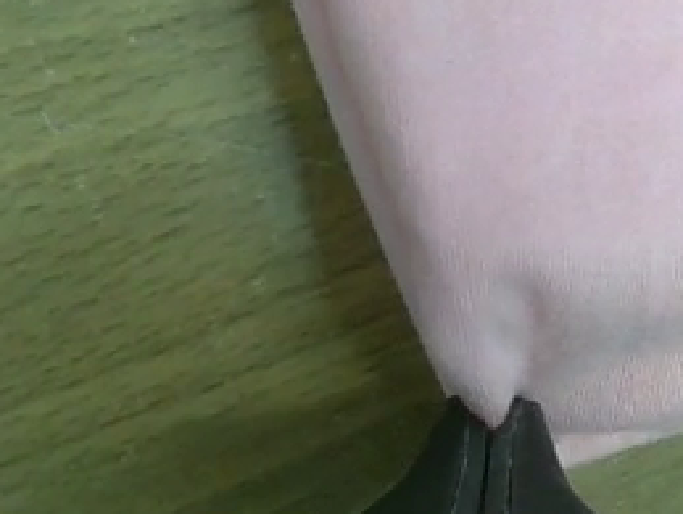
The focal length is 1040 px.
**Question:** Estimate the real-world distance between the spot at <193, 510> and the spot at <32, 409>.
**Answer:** 26mm.

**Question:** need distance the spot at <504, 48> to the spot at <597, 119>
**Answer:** 16mm.

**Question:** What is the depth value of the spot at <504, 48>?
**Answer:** 127mm.

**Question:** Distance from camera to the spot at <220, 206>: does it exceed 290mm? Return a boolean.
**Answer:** False

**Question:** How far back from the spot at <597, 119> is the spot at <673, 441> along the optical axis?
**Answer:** 36mm.

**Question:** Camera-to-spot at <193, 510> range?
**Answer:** 145mm.

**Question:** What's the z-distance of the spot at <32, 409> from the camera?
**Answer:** 135mm.

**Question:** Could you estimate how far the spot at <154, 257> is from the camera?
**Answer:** 134mm.

